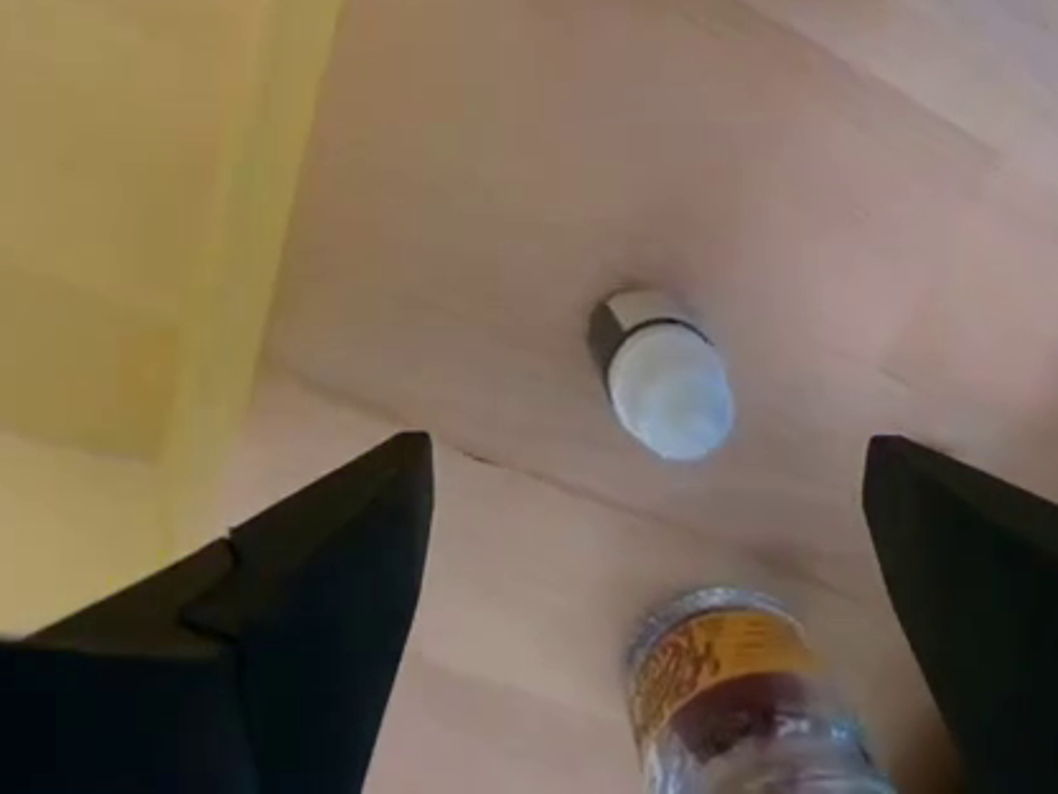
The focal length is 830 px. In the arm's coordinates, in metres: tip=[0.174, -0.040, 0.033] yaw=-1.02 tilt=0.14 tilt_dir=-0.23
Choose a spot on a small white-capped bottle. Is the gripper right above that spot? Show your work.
Small white-capped bottle: pixel (659, 375)
Spot straight below the gripper: (650, 446)
Error right in the picture ≈ 0.001 m
Error up in the picture ≈ 0.010 m
Picture right, in the arm's axes = (cos(yaw), sin(yaw)) = (cos(-1.02), sin(-1.02)) = (0.523, -0.852)
Picture up, in the arm's axes = (-sin(yaw), cos(yaw)) = (0.852, 0.523)
Move = error right · picture right + error up · picture up = 0.001 · (0.523, -0.852) + 0.010 · (0.852, 0.523) = (0.009, 0.004) m
New position = tip + move = (0.174, -0.040) + (0.009, 0.004) = (0.183, -0.036) m
Length of the move = √(0.009² + 0.004²) = 0.010 m
Lined up (within 0.02 m)? 0.010 < 0.02, so yes
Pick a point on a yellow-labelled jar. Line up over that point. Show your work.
Yellow-labelled jar: pixel (751, 693)
Spot straight below the gripper: (650, 446)
Error right in the picture ≈ 0.021 m
Error up in the picture ≈ -0.053 m
Picture right, in the arm's axes = (cos(yaw), sin(yaw)) = (cos(-1.02), sin(-1.02)) = (0.523, -0.852)
Picture up, in the arm's axes = (-sin(yaw), cos(yaw)) = (0.852, 0.523)
Move = error right · picture right + error up · picture up = 0.021 · (0.523, -0.852) + (-0.053) · (0.852, 0.523) = (-0.034, -0.046) m
New position = tip + move = (0.174, -0.040) + (-0.034, -0.046) = (0.140, -0.086) m
Length of the move = √((-0.034)² + (-0.046)²) = 0.057 m
Already lined up (within 0.02 m)? 0.057 ≥ 0.02, so no
